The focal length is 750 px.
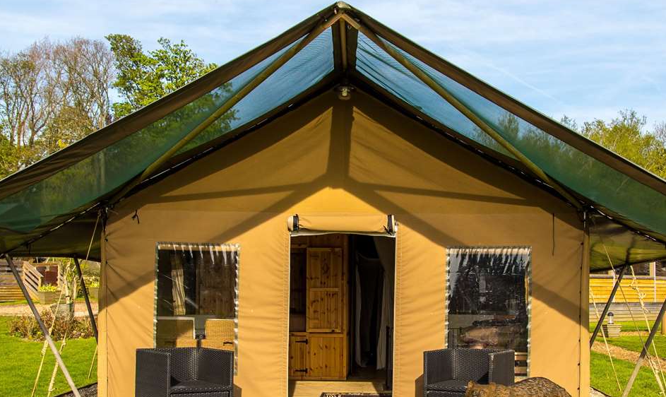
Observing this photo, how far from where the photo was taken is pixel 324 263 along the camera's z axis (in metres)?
9.88

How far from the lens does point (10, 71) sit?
108ft

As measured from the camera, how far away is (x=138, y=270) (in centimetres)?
722

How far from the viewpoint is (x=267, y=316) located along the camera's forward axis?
281 inches

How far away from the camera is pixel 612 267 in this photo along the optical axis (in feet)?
25.2

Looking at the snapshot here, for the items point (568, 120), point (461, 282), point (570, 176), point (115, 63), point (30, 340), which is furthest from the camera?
point (568, 120)

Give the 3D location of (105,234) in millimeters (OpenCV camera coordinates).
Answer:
(-2210, 358, 7273)

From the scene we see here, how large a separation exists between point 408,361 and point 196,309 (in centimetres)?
211

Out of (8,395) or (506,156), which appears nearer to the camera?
(506,156)

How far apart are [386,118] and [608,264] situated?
12.8 feet

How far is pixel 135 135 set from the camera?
5.46 meters

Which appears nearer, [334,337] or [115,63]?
[334,337]

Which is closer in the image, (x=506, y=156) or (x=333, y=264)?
(x=506, y=156)

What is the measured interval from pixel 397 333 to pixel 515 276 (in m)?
1.27

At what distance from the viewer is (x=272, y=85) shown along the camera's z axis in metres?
5.93

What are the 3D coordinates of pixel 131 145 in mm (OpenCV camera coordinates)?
(-1501, -394, 5616)

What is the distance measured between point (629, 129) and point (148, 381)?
3451cm

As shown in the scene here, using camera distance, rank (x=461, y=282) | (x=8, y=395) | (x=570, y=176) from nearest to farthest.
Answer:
(x=570, y=176), (x=461, y=282), (x=8, y=395)

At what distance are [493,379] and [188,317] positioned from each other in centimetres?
294

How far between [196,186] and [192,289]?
3.28 feet

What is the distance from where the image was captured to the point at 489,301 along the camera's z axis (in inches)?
281

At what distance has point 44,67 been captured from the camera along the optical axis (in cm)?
3325

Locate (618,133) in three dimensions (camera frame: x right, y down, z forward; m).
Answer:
(13.57, -3.09, 35.58)
